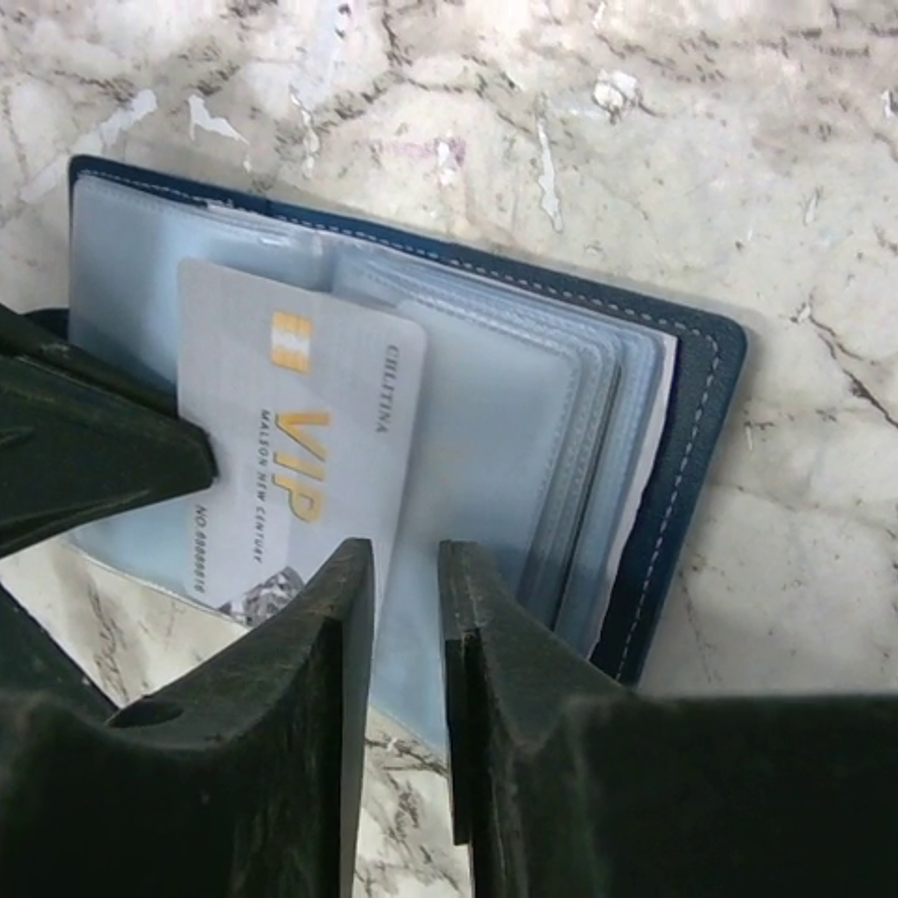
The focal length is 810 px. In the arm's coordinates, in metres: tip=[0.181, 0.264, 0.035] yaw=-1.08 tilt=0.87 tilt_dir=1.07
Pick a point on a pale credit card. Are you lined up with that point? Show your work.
Pale credit card: pixel (298, 369)
Where the gripper would land if lowered straight down: (474, 525)
Error right in the picture ≈ -0.029 m
Error up in the picture ≈ 0.033 m
Picture right, in the arm's axes = (cos(yaw), sin(yaw)) = (cos(-1.08), sin(-1.08)) = (0.471, -0.882)
Picture up, in the arm's axes = (-sin(yaw), cos(yaw)) = (0.882, 0.471)
Move = error right × picture right + error up × picture up = -0.029 × (0.471, -0.882) + 0.033 × (0.882, 0.471) = (0.015, 0.041) m
Goal = tip + move = (0.181, 0.264) + (0.015, 0.041) = (0.196, 0.305) m
Length of the move = √(0.015² + 0.041²) = 0.044 m
Lined up (within 0.02 m)? 0.044 ≥ 0.02, so no
